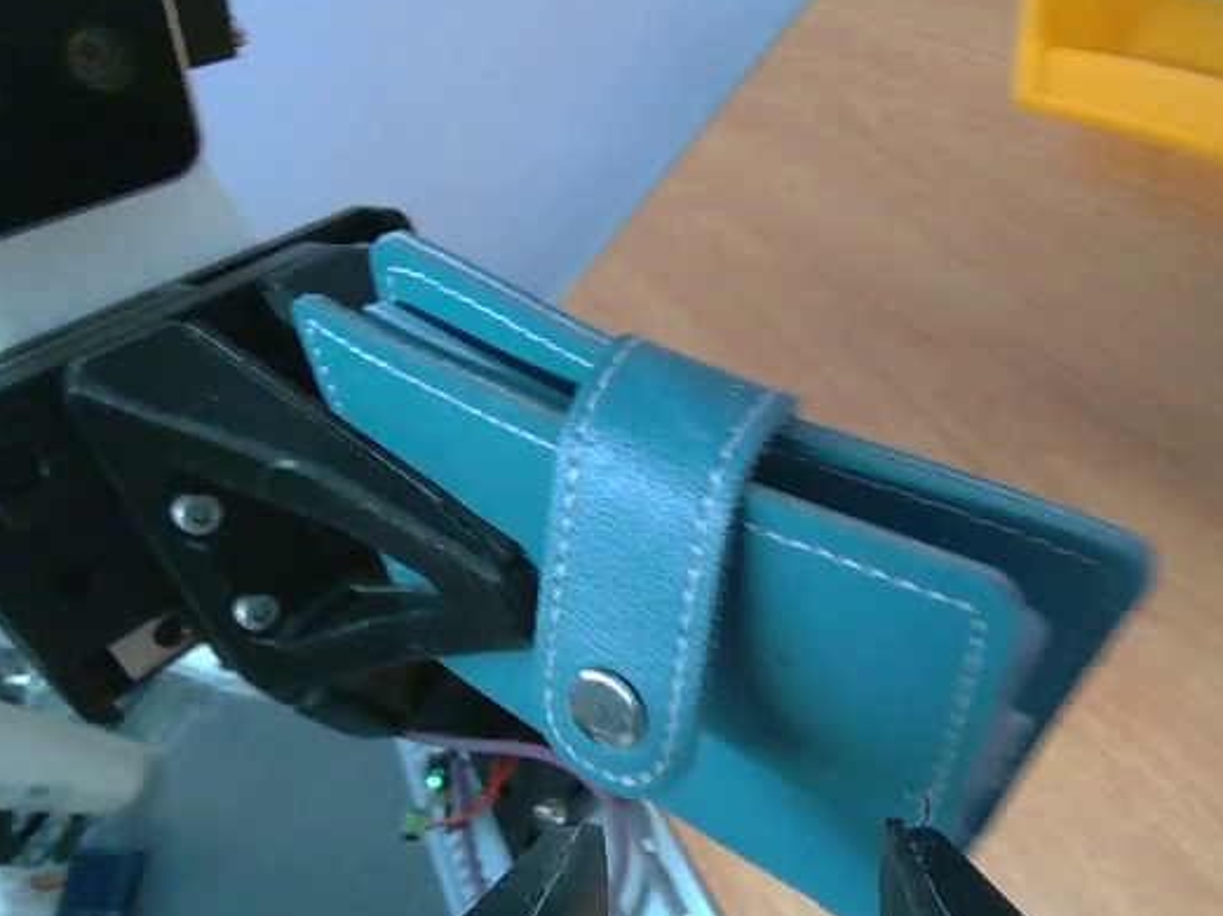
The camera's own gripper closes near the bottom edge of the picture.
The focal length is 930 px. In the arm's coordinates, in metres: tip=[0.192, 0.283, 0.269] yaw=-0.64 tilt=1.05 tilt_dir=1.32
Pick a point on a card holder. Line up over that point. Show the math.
Card holder: pixel (815, 635)
Spot straight below the gripper: (869, 904)
Gap right in the image ≈ 0.011 m (measured parallel to the ground, though from here the point appears left of the landing spot)
Gap up in the image ≈ 0.023 m
Image right, in the arm's axes = (cos(yaw), sin(yaw)) = (cos(-0.64), sin(-0.64)) = (0.802, -0.597)
Image up, in the arm's axes = (-sin(yaw), cos(yaw)) = (0.597, 0.802)
Move = gap right · image right + gap up · image up = 0.011 · (0.802, -0.597) + 0.023 · (0.597, 0.802) = (0.023, 0.012) m
Target = tip + move = (0.192, 0.283) + (0.023, 0.012) = (0.215, 0.295) m
Length of the move = √(0.023² + 0.012²) = 0.026 m
Lined up already (within 0.02 m)? 0.026 ≥ 0.02, so no
